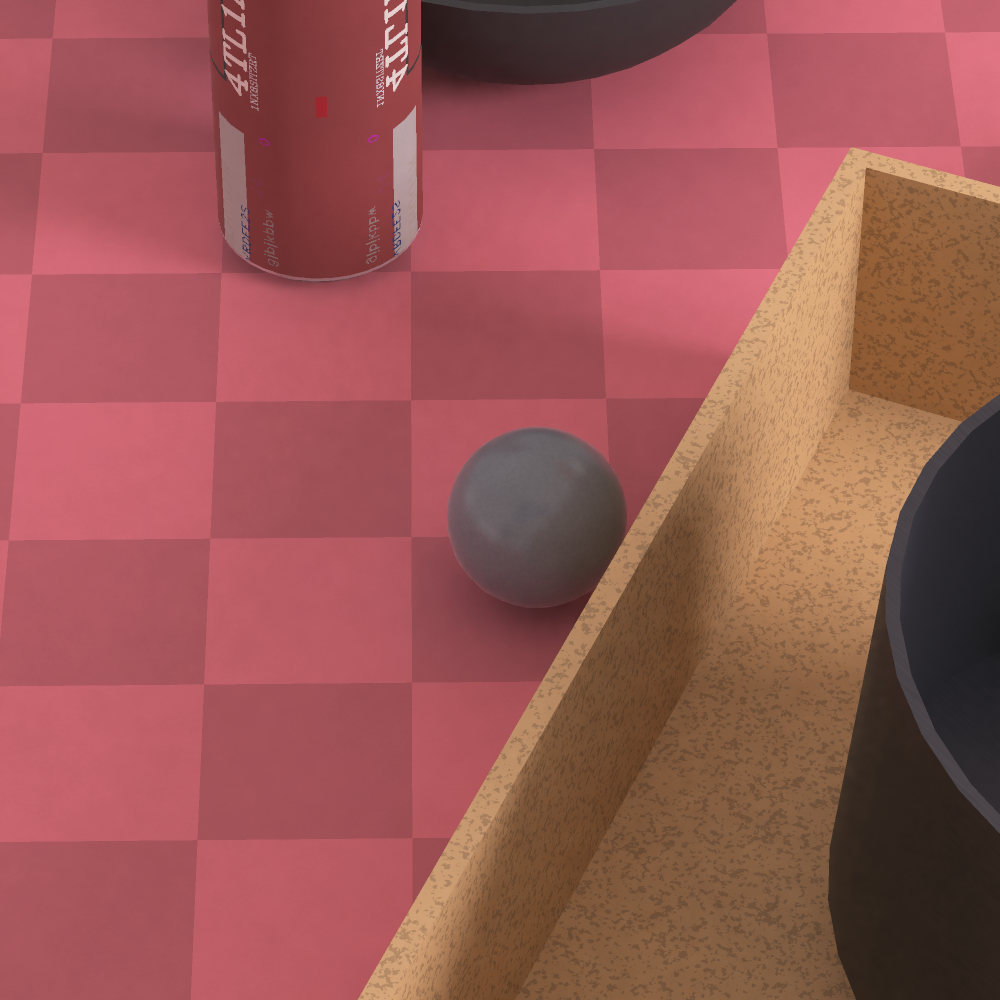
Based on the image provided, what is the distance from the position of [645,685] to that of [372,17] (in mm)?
191

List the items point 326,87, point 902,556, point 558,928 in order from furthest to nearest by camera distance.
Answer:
point 326,87
point 558,928
point 902,556

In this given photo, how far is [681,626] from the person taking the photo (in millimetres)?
1045

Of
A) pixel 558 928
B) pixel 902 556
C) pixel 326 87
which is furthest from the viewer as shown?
pixel 326 87

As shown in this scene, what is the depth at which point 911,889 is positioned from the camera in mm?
927

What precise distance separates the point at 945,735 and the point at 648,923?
78 millimetres

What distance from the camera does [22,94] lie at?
1.227 m

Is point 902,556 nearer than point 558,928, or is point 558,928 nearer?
point 902,556

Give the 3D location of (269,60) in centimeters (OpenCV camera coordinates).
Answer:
(-5.6, -10.8, 111.9)

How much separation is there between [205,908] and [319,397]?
0.169 meters

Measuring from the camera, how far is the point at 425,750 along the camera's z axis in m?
1.055

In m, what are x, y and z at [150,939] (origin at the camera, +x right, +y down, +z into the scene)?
(-0.078, 0.098, 1.014)

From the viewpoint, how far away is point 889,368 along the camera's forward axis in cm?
113.0

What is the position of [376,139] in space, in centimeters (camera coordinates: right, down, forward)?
(-3.1, -9.0, 114.1)

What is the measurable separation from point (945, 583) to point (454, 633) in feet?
0.460

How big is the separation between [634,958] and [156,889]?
4.29 inches

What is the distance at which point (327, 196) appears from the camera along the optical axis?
1.147 meters

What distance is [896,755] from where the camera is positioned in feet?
3.011

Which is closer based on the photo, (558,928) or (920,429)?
(558,928)

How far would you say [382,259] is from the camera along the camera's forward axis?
3.836 ft

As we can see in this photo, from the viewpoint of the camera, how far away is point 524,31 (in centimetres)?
117.0

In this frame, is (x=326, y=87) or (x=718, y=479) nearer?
(x=718, y=479)

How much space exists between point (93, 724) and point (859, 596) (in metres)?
0.184
